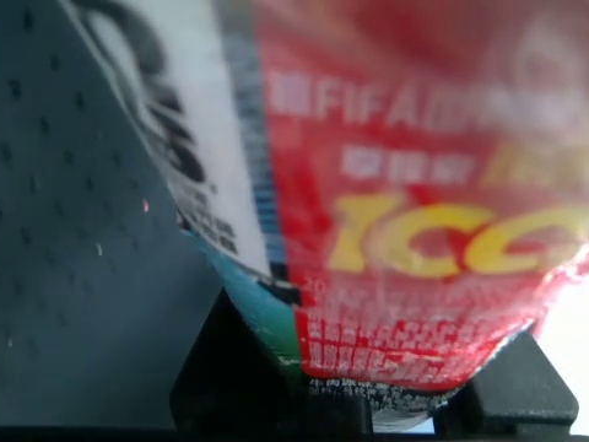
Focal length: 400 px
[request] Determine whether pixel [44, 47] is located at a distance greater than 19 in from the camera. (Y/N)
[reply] N
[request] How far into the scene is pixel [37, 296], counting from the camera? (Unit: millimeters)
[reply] 276 mm from the camera.
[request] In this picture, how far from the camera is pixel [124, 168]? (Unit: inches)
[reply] Close to 11.5 in.
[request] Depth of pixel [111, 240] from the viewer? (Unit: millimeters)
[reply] I'd say 309 mm.
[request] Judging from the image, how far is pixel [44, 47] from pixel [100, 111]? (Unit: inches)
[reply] Approximately 1.9 in.
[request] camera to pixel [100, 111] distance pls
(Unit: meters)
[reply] It's about 0.257 m away.
